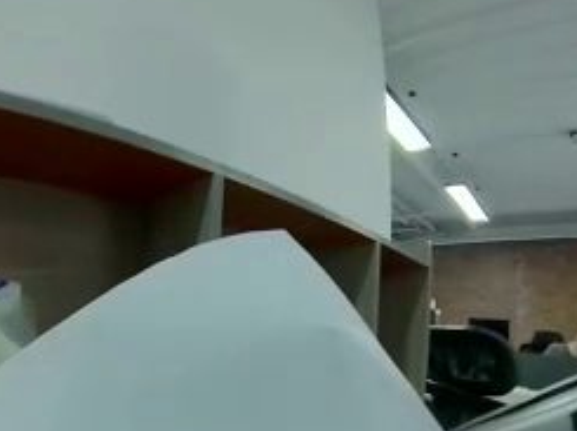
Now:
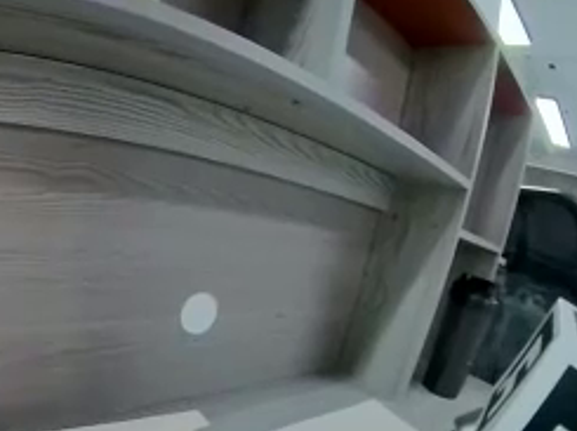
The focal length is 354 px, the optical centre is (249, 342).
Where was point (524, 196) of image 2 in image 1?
[435, 337]
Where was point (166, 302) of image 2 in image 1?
out of view
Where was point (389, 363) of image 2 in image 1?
out of view
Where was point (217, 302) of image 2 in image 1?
out of view
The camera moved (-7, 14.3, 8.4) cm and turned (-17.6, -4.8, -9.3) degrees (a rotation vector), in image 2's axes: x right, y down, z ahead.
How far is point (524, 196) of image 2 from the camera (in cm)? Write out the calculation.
In image 1: (435, 337)
Lens distortion: too large to triangulate
Estimated depth ≈ 60.0 cm
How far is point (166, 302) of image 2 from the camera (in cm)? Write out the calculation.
In image 1: out of view, so can't triangulate
Estimated depth ≈ 36.8 cm
